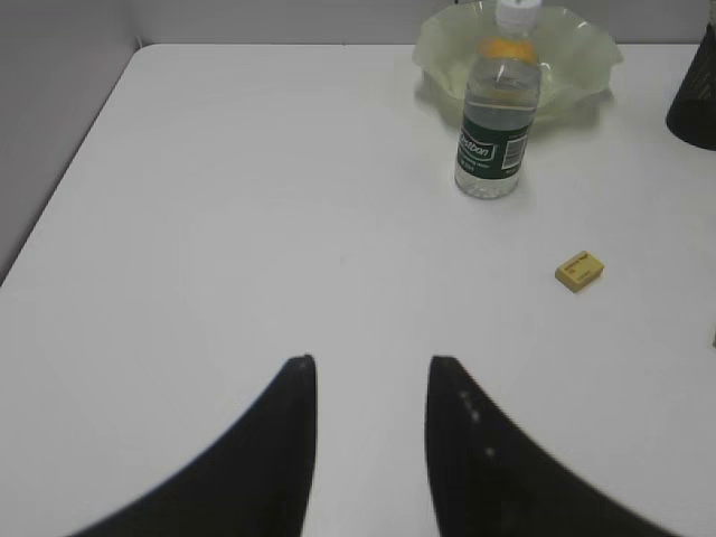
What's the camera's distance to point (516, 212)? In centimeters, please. roughly 49.2 cm
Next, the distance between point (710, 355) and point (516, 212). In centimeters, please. roughly 18.2 cm
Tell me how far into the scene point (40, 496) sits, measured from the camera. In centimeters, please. roughly 33.3 cm
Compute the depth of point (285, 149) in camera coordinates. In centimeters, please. roughly 55.6 cm
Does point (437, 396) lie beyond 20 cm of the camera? no
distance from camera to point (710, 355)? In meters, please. roughly 0.394 m
